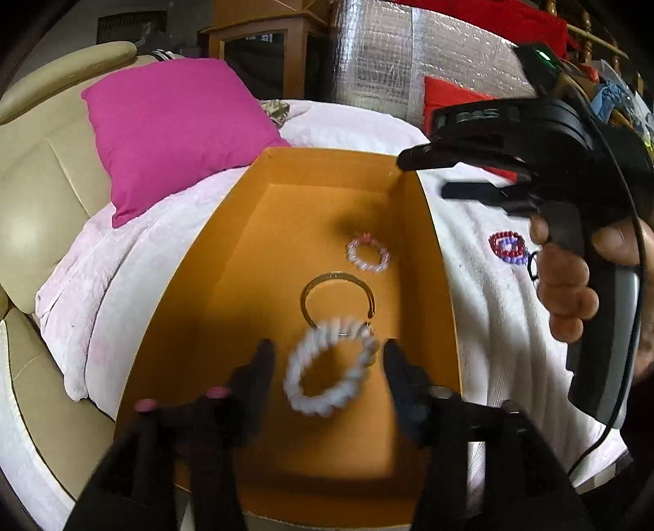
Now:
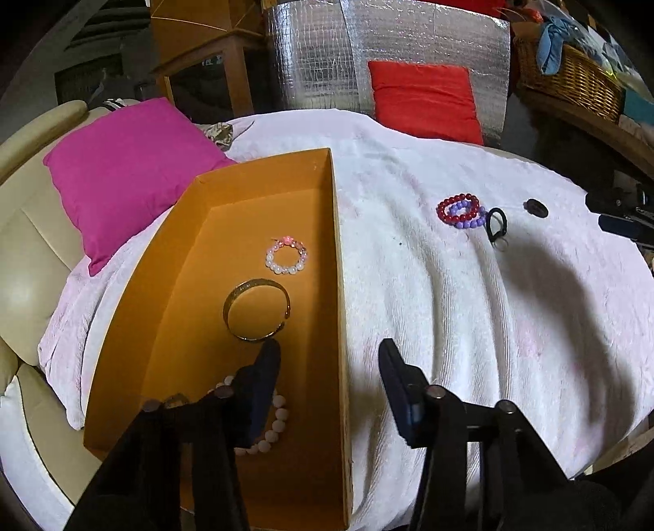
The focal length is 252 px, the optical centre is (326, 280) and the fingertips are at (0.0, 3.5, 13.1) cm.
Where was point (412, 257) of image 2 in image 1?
[471, 280]
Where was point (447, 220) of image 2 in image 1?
[498, 253]
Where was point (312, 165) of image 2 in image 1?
[388, 170]
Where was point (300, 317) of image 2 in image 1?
[384, 319]
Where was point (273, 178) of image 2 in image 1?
[348, 172]
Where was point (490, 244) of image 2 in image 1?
[531, 282]
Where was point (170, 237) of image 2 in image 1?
[237, 205]
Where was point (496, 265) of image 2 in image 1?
[537, 302]
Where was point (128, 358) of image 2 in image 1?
[177, 334]
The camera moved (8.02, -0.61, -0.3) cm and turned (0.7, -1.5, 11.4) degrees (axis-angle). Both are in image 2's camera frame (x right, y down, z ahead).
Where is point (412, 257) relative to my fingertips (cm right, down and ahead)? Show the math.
Same point in image 1: (471, 280)
Lens distortion: too large to triangulate
Depth: about 24.8 cm
Right of the camera: about 8.9 cm
Down from the camera: about -2.4 cm
Offset = (right, down, depth) - fingertips = (8.9, -2.4, 24.8) - (0.0, 3.5, 13.1) = (8.9, -5.9, 11.7) cm
If I closed now, would that point be between the fingertips? no
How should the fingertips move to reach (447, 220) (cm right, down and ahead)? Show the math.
Same point in image 1: (498, 253)
Lens distortion: too large to triangulate
Depth: about 27.7 cm
Right of the camera: about 14.8 cm
Down from the camera: about -7.3 cm
Offset = (right, down, depth) - fingertips = (14.8, -7.3, 27.7) - (0.0, 3.5, 13.1) = (14.8, -10.8, 14.6) cm
If I closed now, would that point be between the fingertips? no
